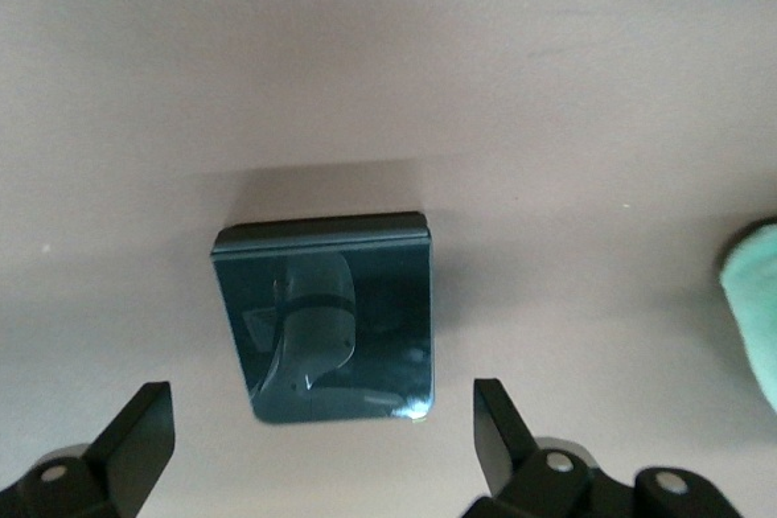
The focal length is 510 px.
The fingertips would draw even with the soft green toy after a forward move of 8 mm.
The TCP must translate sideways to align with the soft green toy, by 141 mm to the right.
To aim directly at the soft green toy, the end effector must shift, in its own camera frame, up.
